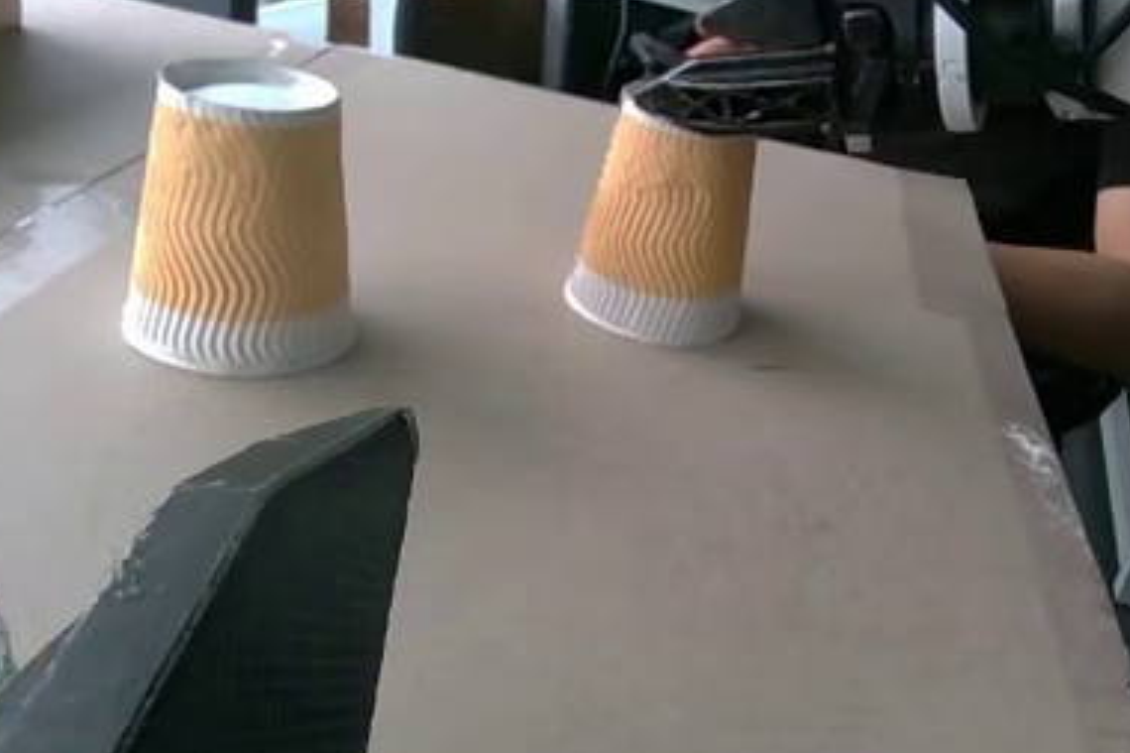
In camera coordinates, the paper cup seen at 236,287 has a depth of 35.6 cm.
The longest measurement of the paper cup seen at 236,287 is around 10.0 cm.
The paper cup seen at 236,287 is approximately 5.9 cm in width.
